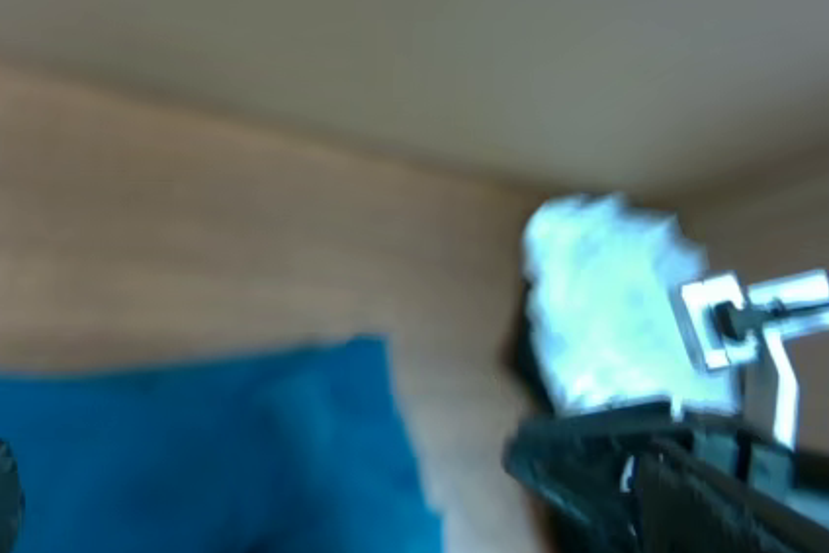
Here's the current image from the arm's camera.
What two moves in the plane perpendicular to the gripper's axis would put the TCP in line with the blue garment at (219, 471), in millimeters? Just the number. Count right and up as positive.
-66, -210
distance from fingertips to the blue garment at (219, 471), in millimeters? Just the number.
301
